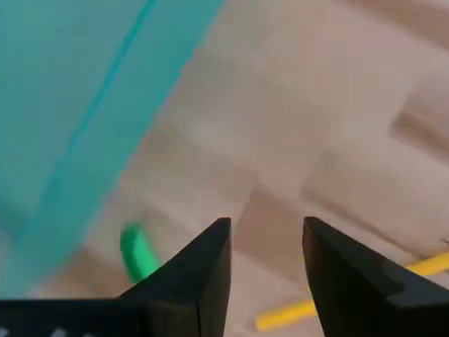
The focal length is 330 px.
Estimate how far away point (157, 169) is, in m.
0.183
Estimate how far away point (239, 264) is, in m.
0.185
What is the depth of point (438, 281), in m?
0.165
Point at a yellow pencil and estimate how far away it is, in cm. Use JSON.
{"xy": [445, 260], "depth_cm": 16.1}
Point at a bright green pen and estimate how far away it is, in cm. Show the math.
Pixel: (140, 252)
Endpoints: (123, 259), (150, 245)
Apparent size = √((150 - 123)² + (259 - 245)²) = 30 px
Physical size ≈ 1.7 cm
Distance from the camera = focal length · physical size / apparent size = 330 · 1.7 / 30 = 18.7 cm
